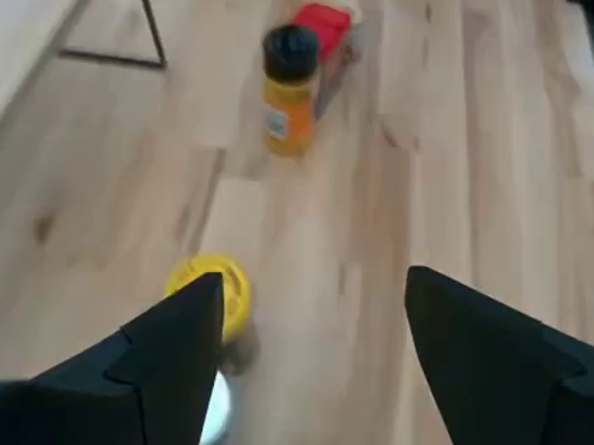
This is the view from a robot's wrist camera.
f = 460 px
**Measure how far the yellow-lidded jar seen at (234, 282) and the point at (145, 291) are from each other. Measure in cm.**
14 centimeters

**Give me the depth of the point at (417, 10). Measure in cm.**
54 centimeters

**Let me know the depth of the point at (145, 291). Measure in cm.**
36 centimeters

